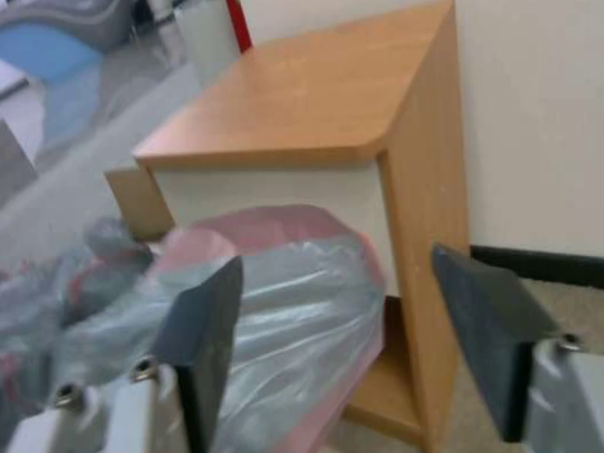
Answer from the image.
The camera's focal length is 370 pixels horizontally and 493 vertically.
Compute the depth of the spot at (382, 437) in camera coordinates. No need to be exact. Spell it out.
sixty-three centimetres
Looking at this photo, what's the depth of the spot at (48, 325)? No need to be exact. Spell it out.
eighty-seven centimetres
Let me know the depth of the spot at (261, 23). No need to be exact. Spell it out.
seventy-eight centimetres
Let me know the depth of the spot at (577, 103). No need to be exact. Spell it out.
fifty-eight centimetres
Say which is more distant from the camera: the spot at (222, 53) or the spot at (518, 248).
the spot at (222, 53)
